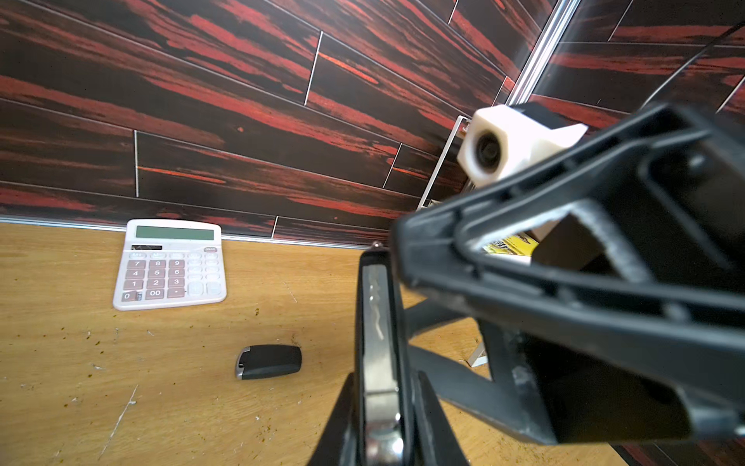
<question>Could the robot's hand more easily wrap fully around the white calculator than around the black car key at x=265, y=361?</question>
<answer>no</answer>
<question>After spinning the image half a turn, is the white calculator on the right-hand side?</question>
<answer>yes</answer>
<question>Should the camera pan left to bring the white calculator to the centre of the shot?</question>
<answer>yes</answer>
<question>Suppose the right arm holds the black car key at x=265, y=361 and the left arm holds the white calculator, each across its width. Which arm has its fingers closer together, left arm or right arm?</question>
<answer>right arm</answer>
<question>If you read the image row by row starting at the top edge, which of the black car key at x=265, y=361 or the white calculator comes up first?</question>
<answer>the white calculator</answer>
